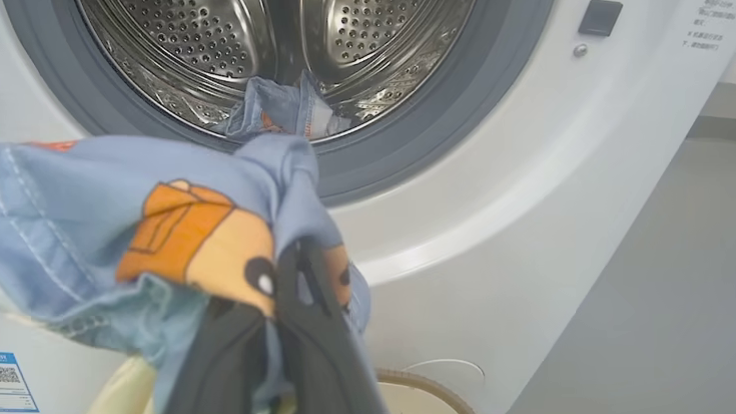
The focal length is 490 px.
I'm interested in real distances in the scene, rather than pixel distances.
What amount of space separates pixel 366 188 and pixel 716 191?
3.366 ft

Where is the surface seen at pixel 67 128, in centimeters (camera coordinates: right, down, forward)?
(-19.2, -4.8, 28.2)

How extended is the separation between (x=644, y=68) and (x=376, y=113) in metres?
0.172

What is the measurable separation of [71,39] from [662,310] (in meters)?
0.831

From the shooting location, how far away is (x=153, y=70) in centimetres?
33.9

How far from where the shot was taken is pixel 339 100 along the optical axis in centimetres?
37.8

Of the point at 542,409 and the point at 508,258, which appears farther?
the point at 542,409

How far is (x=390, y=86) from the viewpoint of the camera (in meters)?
0.368

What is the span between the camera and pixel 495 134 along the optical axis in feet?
1.150

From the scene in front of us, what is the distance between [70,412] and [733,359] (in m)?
0.817

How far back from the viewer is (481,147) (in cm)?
35.5

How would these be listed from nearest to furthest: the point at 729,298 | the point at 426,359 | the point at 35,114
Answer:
1. the point at 35,114
2. the point at 426,359
3. the point at 729,298

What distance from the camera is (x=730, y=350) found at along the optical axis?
2.447 ft

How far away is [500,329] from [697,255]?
2.031 feet

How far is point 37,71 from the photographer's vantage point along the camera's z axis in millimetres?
256

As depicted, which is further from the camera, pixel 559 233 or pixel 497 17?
pixel 559 233

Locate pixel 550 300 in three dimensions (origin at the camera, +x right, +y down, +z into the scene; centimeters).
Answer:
(15.2, 7.8, 45.0)

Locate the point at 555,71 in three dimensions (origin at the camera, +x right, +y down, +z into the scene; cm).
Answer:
(11.9, -8.7, 32.5)

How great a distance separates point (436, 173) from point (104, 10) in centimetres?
25.8

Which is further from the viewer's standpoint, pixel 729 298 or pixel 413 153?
pixel 729 298

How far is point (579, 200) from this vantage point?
381 millimetres

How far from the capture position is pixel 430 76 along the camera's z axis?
0.350 metres

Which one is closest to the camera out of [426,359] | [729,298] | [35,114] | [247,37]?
[35,114]
